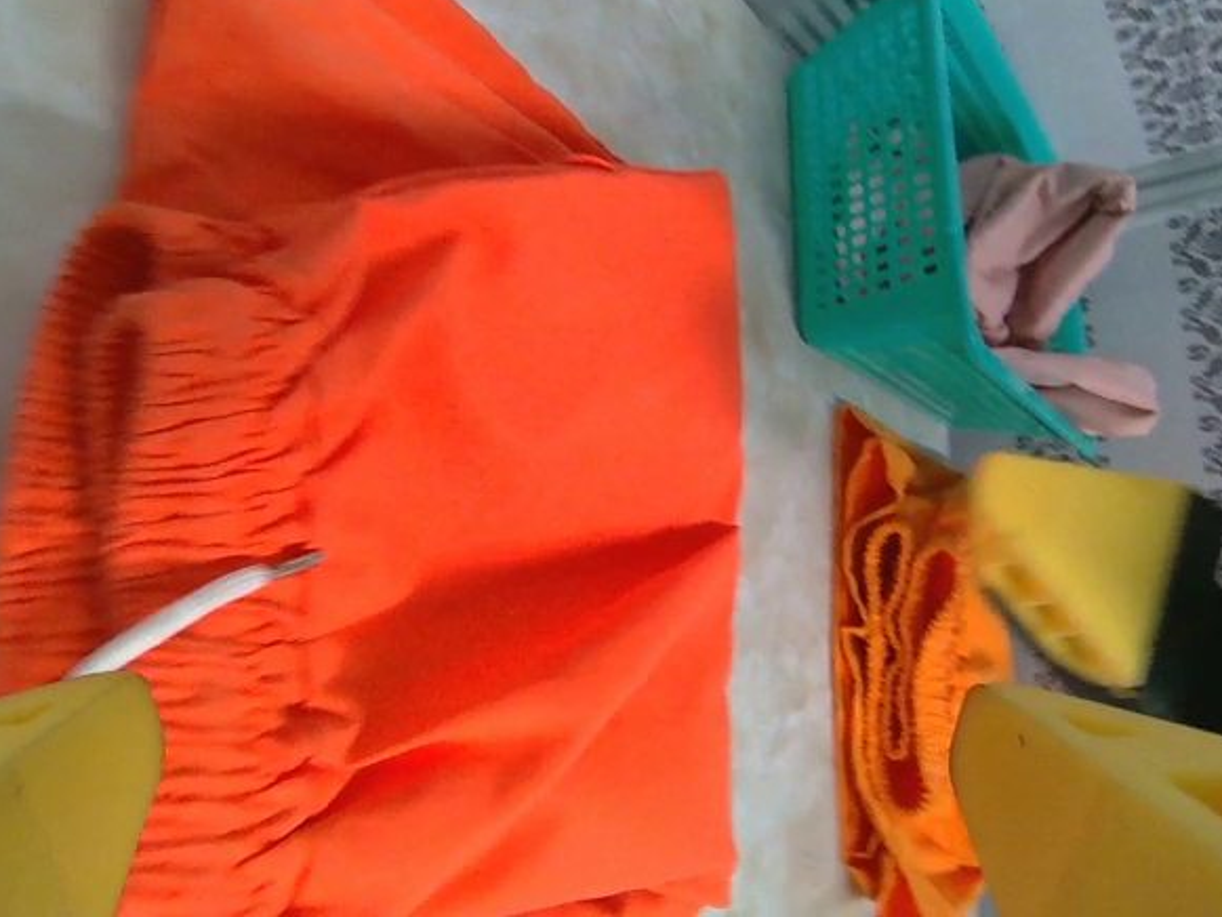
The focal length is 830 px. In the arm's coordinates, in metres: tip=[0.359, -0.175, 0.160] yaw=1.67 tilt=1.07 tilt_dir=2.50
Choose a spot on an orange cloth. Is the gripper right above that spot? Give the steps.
Orange cloth: at (379, 322)
Spot straight below the gripper: (51, 673)
Error right in the picture ~ 0.039 m
Error up in the picture ~ 0.082 m
Picture right, in the arm's axes = (cos(yaw), sin(yaw)) = (cos(1.67), sin(1.67)) = (-0.099, 0.995)
Picture up, in the arm's axes = (-sin(yaw), cos(yaw)) = (-0.995, -0.099)
Move = error right * picture right + error up * picture up = 0.039 * (-0.099, 0.995) + 0.082 * (-0.995, -0.099) = (-0.085, 0.031) m
Goal = tip + move = (0.359, -0.175) + (-0.085, 0.031) = (0.274, -0.144) m
Length of the move = sqrt((-0.085)**2 + 0.031**2) = 0.090 m
Lined up (within 0.02 m)? 0.090 >= 0.02, so no
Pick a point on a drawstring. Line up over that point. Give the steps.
Drawstring: at (230, 589)
Spot straight below the gripper: (51, 673)
Error right in the picture ~ 0.016 m
Error up in the picture ~ 0.019 m
Picture right, in the arm's axes = (cos(yaw), sin(yaw)) = (cos(1.67), sin(1.67)) = (-0.099, 0.995)
Picture up, in the arm's axes = (-sin(yaw), cos(yaw)) = (-0.995, -0.099)
Move = error right * picture right + error up * picture up = 0.016 * (-0.099, 0.995) + 0.019 * (-0.995, -0.099) = (-0.020, 0.014) m
Goal = tip + move = (0.359, -0.175) + (-0.020, 0.014) = (0.339, -0.161) m
Length of the move = sqrt((-0.020)**2 + 0.014**2) = 0.024 m
Lined up before the move (within 0.02 m)? 0.024 >= 0.02, so no
